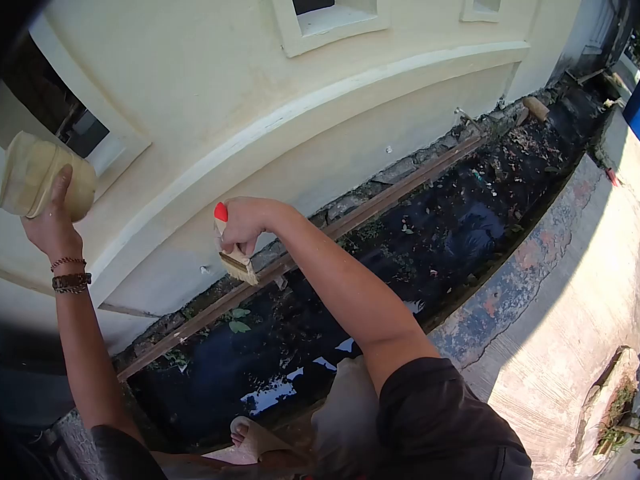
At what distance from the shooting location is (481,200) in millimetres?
937

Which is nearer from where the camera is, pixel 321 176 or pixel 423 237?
pixel 321 176

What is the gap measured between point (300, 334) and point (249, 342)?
220 mm

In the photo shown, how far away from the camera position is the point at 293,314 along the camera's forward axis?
922mm

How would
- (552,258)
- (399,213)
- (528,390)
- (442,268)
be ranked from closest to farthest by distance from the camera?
(528,390) → (552,258) → (442,268) → (399,213)

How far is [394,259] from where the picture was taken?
3.030 ft

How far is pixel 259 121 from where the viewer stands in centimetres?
38.6

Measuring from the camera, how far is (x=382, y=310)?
0.267m

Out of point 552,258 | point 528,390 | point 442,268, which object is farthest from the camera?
point 442,268

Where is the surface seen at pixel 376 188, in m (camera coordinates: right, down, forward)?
(0.189, -0.176, 0.809)

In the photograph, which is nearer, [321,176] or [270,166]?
[270,166]

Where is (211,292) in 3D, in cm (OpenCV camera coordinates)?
(-38.2, 18.2, 79.0)

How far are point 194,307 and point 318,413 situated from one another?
2.219ft

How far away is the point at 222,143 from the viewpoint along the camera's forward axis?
37.3cm

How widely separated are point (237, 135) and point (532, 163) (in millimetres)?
1442

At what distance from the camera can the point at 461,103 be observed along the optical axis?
672mm

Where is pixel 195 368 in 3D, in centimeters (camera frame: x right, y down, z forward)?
(-57.0, 56.7, 89.0)

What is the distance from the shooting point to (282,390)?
0.827 m

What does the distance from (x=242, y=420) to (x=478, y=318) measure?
0.709 metres

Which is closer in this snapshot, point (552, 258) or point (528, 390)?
point (528, 390)

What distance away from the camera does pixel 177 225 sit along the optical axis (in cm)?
43.5

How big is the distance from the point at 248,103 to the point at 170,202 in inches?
8.59

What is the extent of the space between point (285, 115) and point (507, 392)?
87.9 centimetres
